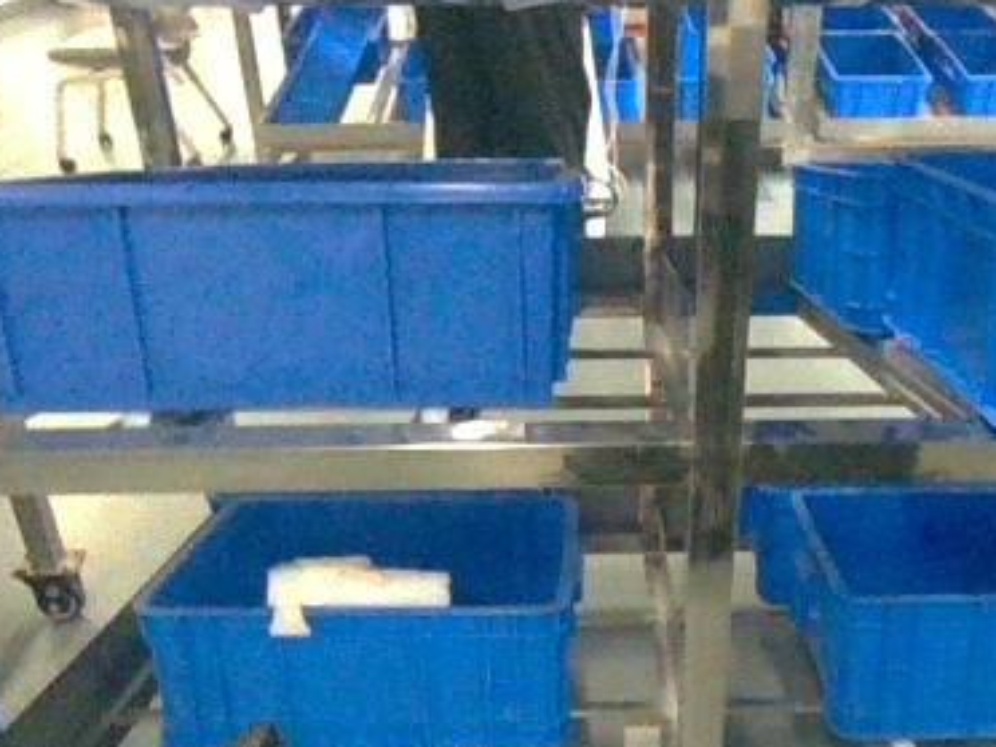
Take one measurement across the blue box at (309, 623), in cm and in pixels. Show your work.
True size ≈ 41.6 cm
Edge pixels: (143, 623), (574, 623)
Size in the image = 574 - 143 = 431 px
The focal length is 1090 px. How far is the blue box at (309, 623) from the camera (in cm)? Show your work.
Distance = focal length * true size / size in the image = 1090 * 41.6 / 431 = 105.2 cm
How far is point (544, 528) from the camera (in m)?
1.340
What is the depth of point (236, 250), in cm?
79.6
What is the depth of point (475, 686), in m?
1.079
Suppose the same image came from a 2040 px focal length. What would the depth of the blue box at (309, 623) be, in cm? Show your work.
Distance = focal length * true size / size in the image = 2040 * 41.6 / 431 = 196.9 cm
